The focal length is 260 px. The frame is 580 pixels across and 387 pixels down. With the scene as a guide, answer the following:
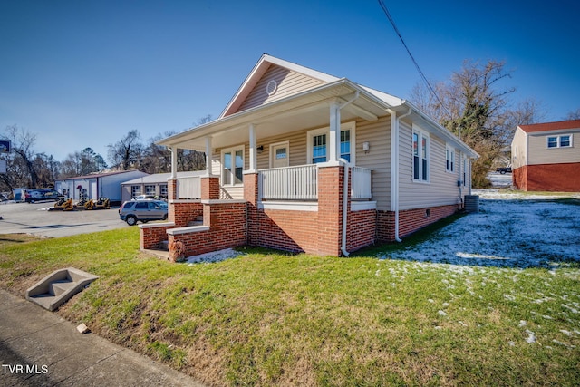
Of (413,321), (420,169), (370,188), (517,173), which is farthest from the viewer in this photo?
(517,173)

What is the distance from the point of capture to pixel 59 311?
4781mm

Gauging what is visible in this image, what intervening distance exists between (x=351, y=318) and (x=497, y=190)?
2610 centimetres

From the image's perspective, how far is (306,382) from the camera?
252cm

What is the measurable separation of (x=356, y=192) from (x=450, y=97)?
27.6m

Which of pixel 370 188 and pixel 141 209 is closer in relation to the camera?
pixel 370 188

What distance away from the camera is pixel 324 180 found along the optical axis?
5.87 metres

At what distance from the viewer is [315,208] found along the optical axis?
6125 mm

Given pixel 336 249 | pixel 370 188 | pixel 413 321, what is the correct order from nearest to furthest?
pixel 413 321
pixel 336 249
pixel 370 188

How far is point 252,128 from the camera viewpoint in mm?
7434

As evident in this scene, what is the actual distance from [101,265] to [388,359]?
257 inches

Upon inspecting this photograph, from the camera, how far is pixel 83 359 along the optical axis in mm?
3375

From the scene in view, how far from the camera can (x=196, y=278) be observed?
4938 mm

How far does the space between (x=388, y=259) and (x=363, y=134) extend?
3.81 m

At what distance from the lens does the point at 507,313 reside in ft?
10.8

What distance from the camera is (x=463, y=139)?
83.7ft

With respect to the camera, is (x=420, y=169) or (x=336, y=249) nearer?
(x=336, y=249)

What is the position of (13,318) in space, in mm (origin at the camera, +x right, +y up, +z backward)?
(-4907, -2217, -4629)

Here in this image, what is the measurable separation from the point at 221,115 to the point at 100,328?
8668mm

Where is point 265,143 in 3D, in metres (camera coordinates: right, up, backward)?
(-0.93, 1.94, -10.16)

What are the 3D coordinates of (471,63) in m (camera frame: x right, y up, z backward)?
(18.45, 13.16, -26.52)

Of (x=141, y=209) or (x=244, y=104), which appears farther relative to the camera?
(x=141, y=209)

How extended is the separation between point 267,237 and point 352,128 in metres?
4.06
